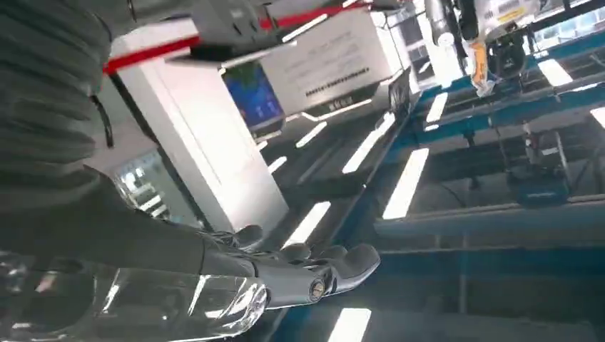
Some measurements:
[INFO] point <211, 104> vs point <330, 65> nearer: point <211, 104>
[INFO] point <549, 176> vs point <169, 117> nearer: point <549, 176>
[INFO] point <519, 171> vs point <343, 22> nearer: point <519, 171>
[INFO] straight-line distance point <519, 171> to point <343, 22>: 19.6 feet
